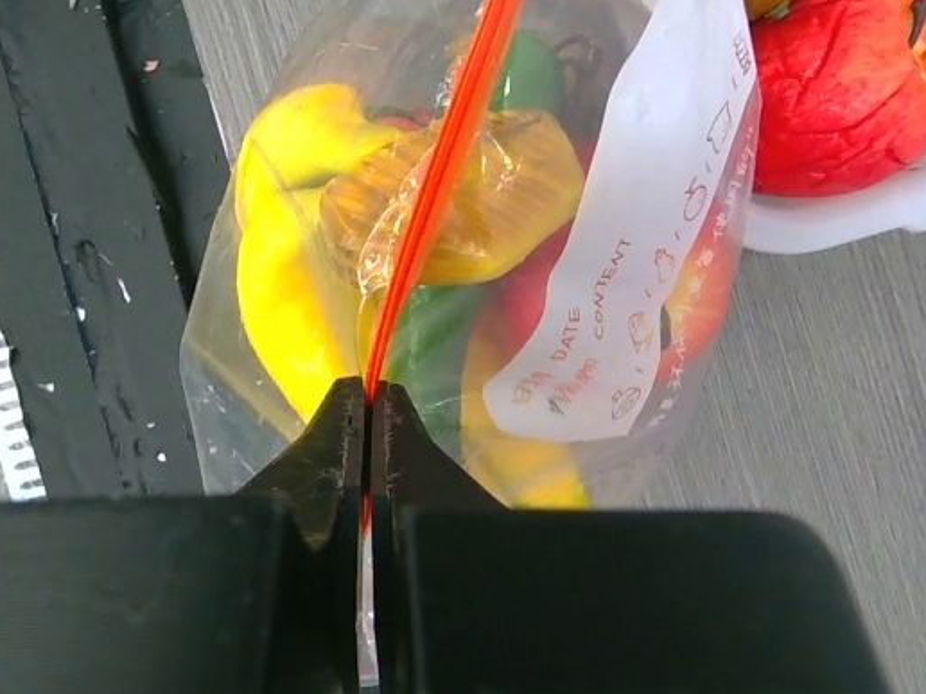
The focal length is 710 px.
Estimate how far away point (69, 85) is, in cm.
36.2
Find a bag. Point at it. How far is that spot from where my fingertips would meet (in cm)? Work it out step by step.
Where the fingertips would meet: pixel (372, 398), depth ≈ 14.9 cm
Bag: pixel (548, 348), depth ≈ 15.6 cm
Forward = object depth - fingertip depth = 15.6 - 14.9 = 0.7 cm
Right of the fingertips ≈ 3.9 cm
Down from the fingertips ≈ -1.0 cm
Total distance = sqrt(forward^2 + right^2 + down^2) = sqrt(0.7^2 + 3.9^2 + (-1.0)^2) = 4.1 cm
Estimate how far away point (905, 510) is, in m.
0.319
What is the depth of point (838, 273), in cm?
31.7
